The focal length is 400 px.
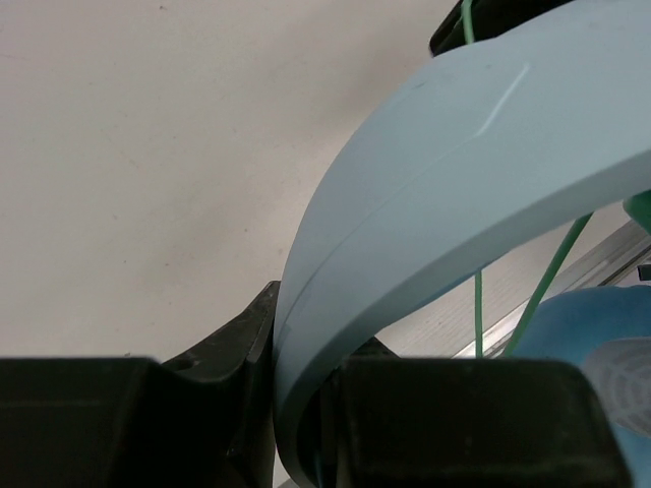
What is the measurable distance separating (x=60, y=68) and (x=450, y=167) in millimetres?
557

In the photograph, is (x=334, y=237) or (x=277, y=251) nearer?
(x=334, y=237)

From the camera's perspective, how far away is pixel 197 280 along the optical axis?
443mm

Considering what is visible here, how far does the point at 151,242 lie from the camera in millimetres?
447

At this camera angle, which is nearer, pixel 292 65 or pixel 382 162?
pixel 382 162

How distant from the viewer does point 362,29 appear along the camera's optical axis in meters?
0.478

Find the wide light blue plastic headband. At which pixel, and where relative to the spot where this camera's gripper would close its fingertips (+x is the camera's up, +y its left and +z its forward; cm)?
[458, 183], offset (2.7, -2.7, -8.7)

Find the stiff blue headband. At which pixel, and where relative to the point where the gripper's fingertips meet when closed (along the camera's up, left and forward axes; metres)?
(458, 153), offset (0.032, -0.029, -0.084)

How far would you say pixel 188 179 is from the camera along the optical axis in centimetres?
45.6

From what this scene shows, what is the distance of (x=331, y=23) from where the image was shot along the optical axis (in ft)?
1.570

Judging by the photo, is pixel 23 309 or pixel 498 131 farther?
pixel 23 309

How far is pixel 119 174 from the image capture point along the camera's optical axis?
455 mm

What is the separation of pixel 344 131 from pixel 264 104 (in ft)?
0.323

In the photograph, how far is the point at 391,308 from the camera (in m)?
0.065

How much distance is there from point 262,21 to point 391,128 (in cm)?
47.3

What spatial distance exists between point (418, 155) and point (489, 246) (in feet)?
0.077

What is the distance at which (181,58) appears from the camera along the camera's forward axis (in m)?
0.472

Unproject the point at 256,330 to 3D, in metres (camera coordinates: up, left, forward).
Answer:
(-0.020, 0.015, 0.096)

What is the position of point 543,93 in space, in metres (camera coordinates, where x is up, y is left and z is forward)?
(0.024, -0.036, 0.062)
